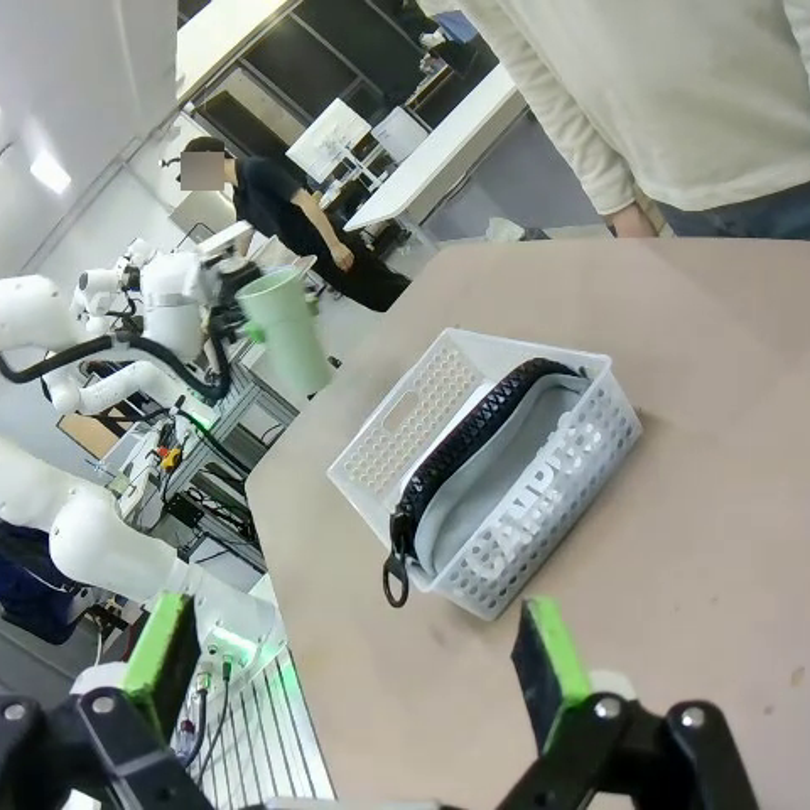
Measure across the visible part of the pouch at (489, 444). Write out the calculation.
True span ≈ 20.9 cm
Edge pixels: (383, 578), (555, 362)
Span in pixels = √((555 − 383)² + (578 − 362)²) = 276 px
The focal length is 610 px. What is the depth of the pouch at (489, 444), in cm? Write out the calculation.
Depth = focal length × true span / span in pixels = 610 × 20.9 / 276 = 46.2 cm
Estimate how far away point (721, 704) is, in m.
0.248
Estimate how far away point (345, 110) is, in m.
4.807
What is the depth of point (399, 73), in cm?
518.3
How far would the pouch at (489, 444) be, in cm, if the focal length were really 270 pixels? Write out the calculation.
Depth = focal length × true span / span in pixels = 270 × 20.9 / 276 = 20.4 cm
